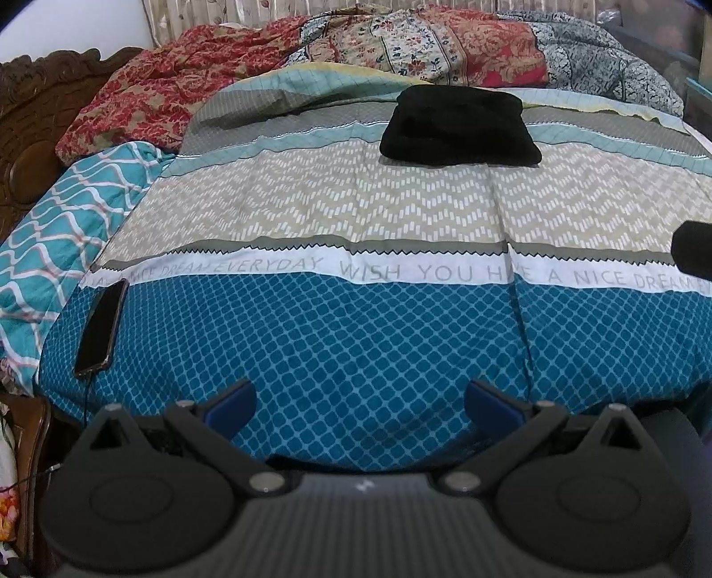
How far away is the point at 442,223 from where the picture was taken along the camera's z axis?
0.359 metres

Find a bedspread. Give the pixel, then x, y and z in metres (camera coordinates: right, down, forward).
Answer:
(356,343), at (-0.007, 0.030, 0.269)

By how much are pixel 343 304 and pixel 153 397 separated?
21.8cm

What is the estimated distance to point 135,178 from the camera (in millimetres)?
579

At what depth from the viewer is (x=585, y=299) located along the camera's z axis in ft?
0.845

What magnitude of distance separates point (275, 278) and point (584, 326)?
298mm

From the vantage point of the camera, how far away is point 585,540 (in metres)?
0.036

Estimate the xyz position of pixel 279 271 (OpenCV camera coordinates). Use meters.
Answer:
(-0.089, -0.035, 0.336)

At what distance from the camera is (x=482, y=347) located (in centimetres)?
24.3

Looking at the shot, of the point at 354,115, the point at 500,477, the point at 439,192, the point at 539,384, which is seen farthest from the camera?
the point at 354,115

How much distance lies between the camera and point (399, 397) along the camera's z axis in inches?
9.23

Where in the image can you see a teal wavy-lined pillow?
(58, 218)

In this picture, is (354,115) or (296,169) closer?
(296,169)

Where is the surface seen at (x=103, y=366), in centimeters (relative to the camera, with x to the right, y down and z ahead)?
(-31.5, 7.3, 30.3)

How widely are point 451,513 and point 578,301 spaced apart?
27.5cm

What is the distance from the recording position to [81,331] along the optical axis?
34.9cm

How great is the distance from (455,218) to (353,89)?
18.34 inches

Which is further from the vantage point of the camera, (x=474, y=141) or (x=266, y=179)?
(x=266, y=179)

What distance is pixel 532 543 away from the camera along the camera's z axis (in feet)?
0.127
